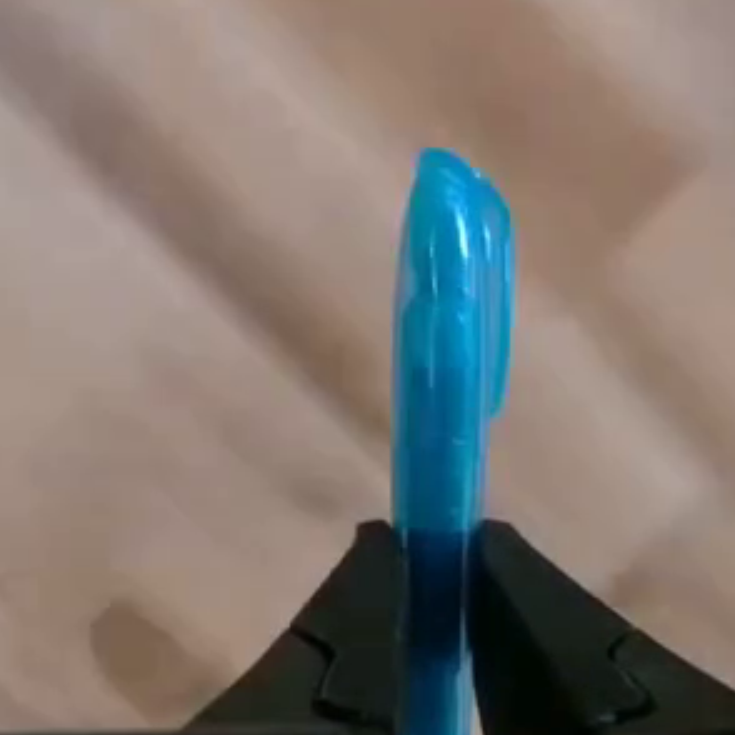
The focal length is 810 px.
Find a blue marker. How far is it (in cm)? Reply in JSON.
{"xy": [453, 291], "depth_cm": 9.4}
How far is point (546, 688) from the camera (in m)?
0.067
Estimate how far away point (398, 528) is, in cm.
10.0
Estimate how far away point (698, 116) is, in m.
0.152
